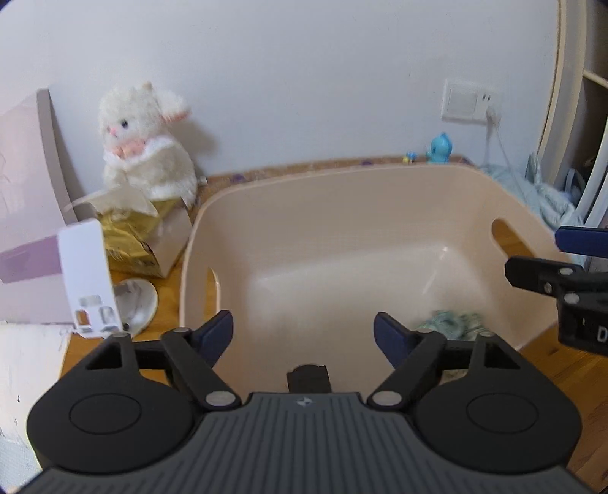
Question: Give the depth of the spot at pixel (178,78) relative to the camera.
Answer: Around 0.383 m.

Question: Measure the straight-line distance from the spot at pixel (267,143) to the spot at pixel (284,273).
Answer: Around 0.292 m.

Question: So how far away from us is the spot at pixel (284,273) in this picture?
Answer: Around 0.317 m.

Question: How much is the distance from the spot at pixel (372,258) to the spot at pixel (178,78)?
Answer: Around 0.424 m.

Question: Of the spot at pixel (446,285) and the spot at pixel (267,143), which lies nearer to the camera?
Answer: The spot at pixel (446,285).

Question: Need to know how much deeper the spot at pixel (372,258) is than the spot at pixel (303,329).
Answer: Around 0.055 m.

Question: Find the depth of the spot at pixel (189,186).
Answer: Around 0.430 m.

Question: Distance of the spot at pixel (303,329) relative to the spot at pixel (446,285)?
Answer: Around 0.170 m.

